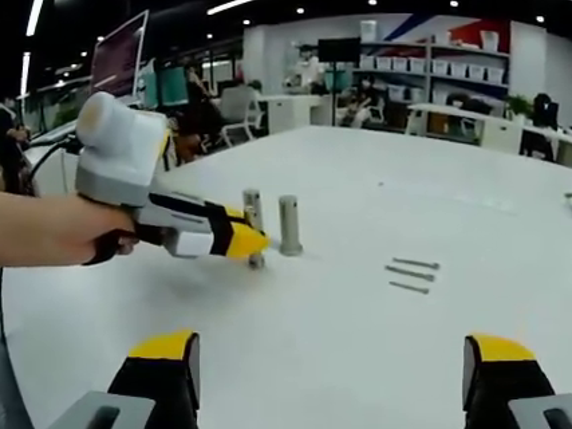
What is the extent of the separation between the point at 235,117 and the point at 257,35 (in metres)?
4.210

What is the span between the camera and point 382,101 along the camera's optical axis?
14.433 feet

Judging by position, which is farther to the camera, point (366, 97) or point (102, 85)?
point (366, 97)

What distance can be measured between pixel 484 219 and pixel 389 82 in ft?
16.994

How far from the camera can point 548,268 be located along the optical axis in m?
0.228

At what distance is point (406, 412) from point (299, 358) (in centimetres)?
8.5

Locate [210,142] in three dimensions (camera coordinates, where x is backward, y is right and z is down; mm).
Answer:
(-2279, -638, -595)

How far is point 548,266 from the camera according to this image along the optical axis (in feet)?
0.761

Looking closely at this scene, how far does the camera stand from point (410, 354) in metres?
0.177

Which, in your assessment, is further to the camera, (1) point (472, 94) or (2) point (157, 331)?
(1) point (472, 94)

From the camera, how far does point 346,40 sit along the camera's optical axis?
3407 millimetres

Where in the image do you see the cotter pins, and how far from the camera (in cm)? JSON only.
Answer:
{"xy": [411, 274], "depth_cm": 26.3}

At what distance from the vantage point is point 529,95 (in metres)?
3.193

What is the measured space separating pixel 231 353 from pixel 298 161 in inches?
20.29

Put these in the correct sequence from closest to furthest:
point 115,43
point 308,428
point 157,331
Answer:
1. point 308,428
2. point 157,331
3. point 115,43

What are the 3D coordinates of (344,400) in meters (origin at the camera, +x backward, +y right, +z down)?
(-0.152, 0.035, 0.120)

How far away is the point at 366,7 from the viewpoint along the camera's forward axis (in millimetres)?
4377

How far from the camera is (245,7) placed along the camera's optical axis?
4.765m
